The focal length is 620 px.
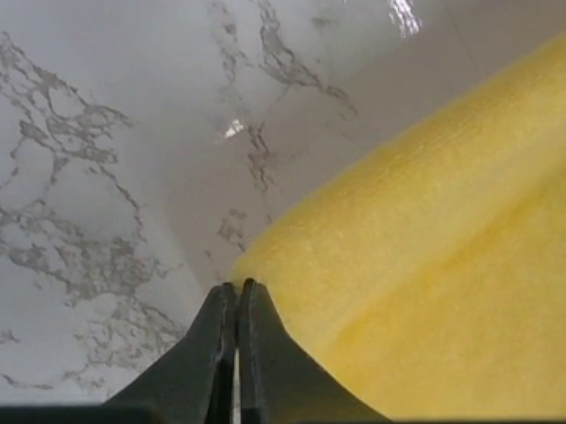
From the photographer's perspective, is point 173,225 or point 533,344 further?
point 533,344

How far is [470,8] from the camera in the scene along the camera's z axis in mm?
252

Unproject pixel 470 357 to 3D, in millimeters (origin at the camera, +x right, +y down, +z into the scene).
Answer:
(79, 62, 265)

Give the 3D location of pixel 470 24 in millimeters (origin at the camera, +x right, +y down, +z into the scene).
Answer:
(75, -75, 253)

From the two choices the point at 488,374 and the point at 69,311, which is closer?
the point at 69,311

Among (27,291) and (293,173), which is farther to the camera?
(293,173)

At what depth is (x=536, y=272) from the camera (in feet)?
0.89

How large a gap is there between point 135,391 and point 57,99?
0.14 metres

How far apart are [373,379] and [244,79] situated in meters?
0.13

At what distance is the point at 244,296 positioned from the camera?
0.14 meters

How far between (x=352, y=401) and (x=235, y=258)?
0.15 metres

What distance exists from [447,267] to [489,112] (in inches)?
3.43

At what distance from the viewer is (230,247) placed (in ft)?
0.74

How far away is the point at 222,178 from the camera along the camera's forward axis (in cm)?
22.2

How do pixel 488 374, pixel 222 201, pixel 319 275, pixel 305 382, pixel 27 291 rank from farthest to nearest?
pixel 488 374, pixel 222 201, pixel 27 291, pixel 319 275, pixel 305 382

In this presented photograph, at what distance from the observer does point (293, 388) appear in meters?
0.09

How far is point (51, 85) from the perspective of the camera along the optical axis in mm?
195

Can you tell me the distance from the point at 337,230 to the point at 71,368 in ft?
0.36

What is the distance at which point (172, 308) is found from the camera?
221 mm

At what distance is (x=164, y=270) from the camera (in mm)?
218

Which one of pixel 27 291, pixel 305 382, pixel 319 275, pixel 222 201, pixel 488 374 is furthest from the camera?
pixel 488 374

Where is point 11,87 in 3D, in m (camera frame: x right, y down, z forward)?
(-0.086, -0.040, 0.191)

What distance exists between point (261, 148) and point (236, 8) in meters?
0.05
